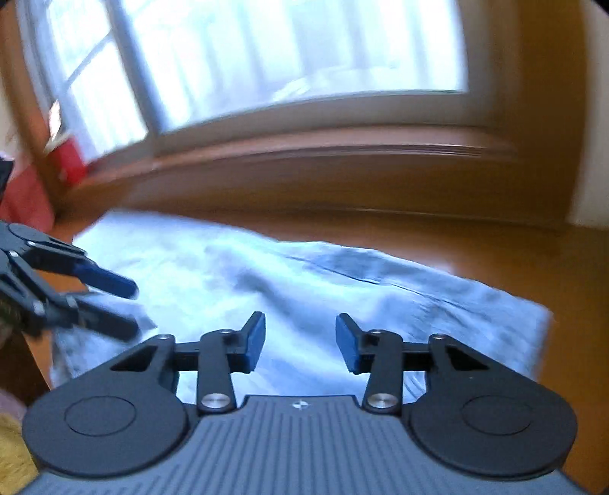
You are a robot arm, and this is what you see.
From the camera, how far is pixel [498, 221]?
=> Along the camera's viewing axis, pixel [498, 221] is 0.313 m out.
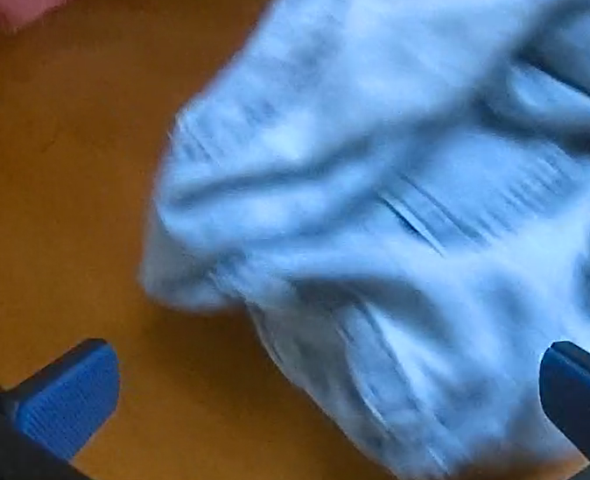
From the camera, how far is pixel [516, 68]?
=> Along the camera's viewing axis, pixel [516, 68] is 0.180 m out.
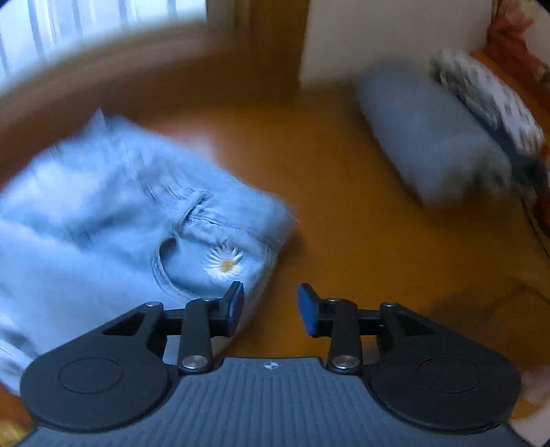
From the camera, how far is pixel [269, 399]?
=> Along the camera's viewing axis, pixel [269, 399] is 0.045 m out.
